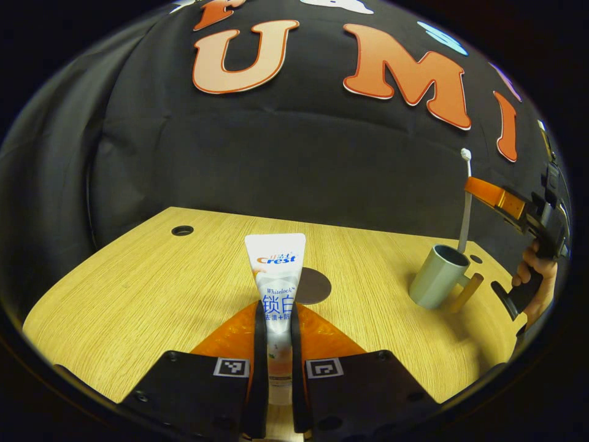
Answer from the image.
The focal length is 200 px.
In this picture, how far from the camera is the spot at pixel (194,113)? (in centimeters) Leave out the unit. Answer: 39.3
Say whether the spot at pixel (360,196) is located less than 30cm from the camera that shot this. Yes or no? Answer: No.
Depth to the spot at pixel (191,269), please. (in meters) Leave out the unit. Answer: 0.292
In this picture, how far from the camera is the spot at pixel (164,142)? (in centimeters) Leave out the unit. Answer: 43.0
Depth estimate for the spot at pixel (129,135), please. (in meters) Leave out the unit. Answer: 0.382
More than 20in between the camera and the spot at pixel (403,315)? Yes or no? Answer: No.
